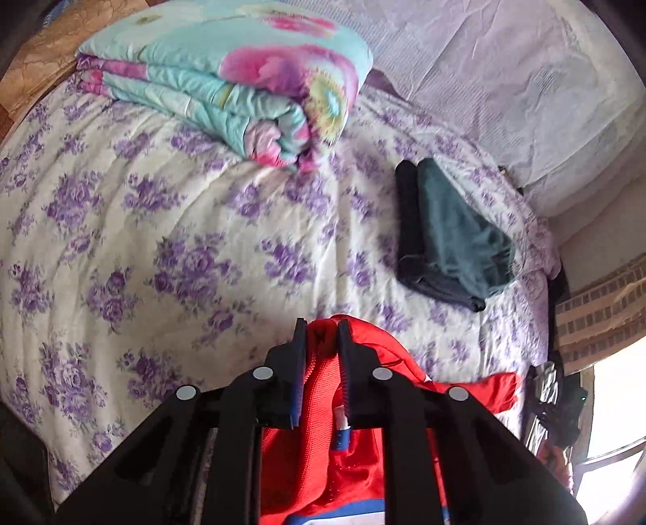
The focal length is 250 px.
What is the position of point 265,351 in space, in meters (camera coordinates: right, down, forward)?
(-0.047, 0.072, 0.196)

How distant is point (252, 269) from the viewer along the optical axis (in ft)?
0.71

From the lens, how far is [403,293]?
0.33m

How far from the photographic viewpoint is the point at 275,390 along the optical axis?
7.4 centimetres

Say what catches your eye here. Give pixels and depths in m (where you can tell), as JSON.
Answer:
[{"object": "folded flowered quilt", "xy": [242, 81], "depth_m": 0.199}, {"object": "white pillow", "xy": [504, 81]}]

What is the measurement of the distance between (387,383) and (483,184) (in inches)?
25.97

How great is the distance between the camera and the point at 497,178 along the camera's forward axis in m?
0.54

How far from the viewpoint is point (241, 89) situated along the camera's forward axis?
210 millimetres

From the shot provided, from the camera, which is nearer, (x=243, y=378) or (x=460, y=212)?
(x=243, y=378)

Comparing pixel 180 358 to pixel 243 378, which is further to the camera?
pixel 180 358

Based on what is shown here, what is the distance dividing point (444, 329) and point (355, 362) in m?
0.31

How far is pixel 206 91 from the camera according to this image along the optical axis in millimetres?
205

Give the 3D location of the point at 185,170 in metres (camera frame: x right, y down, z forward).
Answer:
(-0.139, -0.096, 0.214)

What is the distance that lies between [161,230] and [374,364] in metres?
0.20

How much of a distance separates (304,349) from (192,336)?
0.12 meters

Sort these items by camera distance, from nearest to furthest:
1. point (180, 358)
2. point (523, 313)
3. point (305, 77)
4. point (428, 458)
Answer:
point (428, 458)
point (180, 358)
point (305, 77)
point (523, 313)

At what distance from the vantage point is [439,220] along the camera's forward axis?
0.35 metres

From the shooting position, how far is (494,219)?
55.6 cm
